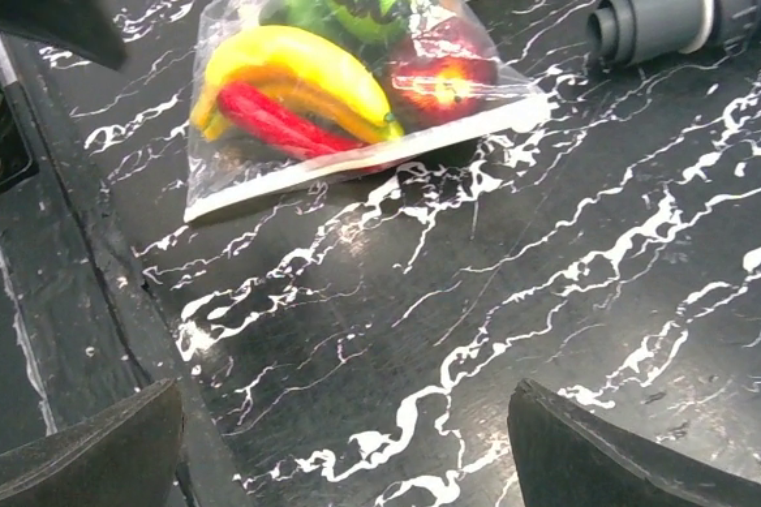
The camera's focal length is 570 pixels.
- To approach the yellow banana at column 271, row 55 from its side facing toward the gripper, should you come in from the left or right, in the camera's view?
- Right
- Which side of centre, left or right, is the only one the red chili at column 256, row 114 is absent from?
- Right
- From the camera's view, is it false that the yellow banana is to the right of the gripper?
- Yes
